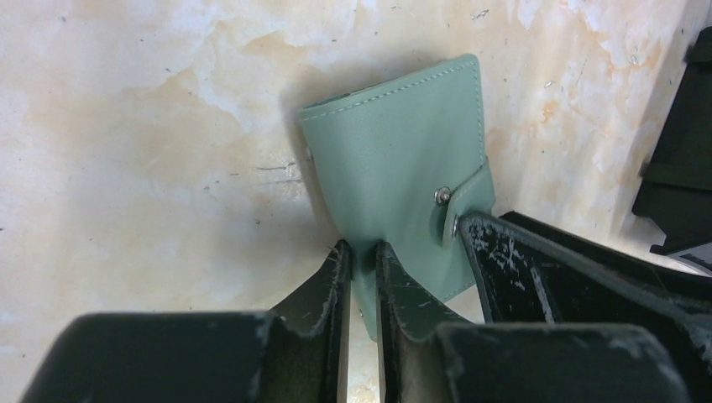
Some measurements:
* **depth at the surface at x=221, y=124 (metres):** 0.120
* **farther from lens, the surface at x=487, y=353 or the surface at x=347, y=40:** surface at x=347, y=40
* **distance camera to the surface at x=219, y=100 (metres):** 0.118
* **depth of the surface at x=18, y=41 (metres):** 0.092
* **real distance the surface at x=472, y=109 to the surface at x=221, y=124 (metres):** 0.095
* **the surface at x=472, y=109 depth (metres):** 0.146
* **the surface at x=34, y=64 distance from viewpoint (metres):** 0.094
